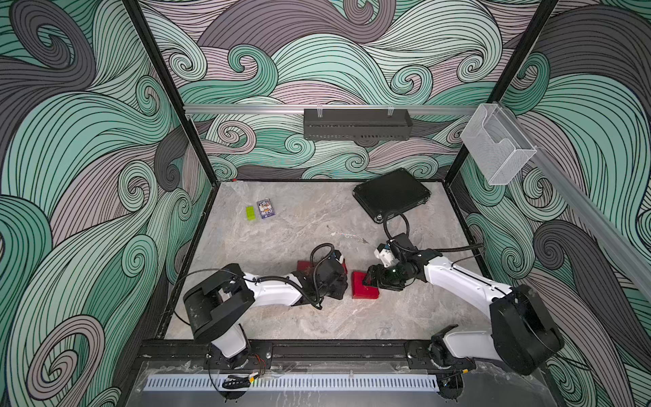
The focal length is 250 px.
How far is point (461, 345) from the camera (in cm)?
59.1
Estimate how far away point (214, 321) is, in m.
0.434
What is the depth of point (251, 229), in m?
1.055
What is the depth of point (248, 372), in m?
0.730
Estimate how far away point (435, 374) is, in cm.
72.1
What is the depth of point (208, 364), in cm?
72.6
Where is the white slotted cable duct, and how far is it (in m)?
(351, 382), 0.709 m
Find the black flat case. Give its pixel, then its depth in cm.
(384, 203), 108.4 cm
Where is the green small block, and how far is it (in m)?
(251, 214), 1.087 m
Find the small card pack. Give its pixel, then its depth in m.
(265, 208), 1.104 m
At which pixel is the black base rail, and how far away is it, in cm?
(413, 355), 73.3 cm
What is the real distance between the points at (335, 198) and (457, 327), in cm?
68.2
